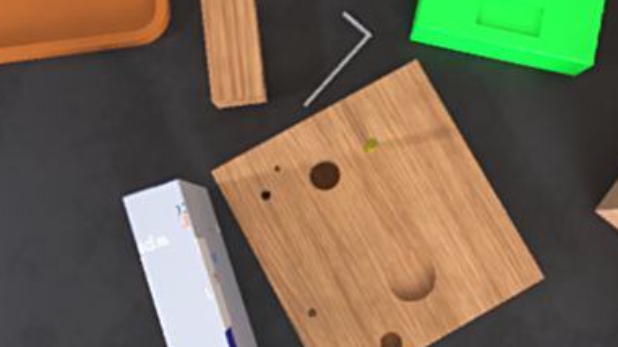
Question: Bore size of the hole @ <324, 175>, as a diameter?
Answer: 23 millimetres

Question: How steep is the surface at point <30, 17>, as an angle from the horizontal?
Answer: 0°

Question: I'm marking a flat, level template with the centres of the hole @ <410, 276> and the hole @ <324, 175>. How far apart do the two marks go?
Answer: 97 millimetres

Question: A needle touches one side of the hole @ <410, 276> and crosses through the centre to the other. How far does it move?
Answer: 36 millimetres

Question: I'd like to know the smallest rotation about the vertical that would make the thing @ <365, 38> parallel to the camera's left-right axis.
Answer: 48°

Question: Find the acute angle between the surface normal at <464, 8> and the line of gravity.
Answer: 0°

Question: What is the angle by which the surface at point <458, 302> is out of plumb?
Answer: 90°

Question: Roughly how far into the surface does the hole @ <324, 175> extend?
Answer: 21 millimetres

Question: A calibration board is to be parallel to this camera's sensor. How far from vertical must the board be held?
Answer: 86°

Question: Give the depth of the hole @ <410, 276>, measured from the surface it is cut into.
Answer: 4 millimetres

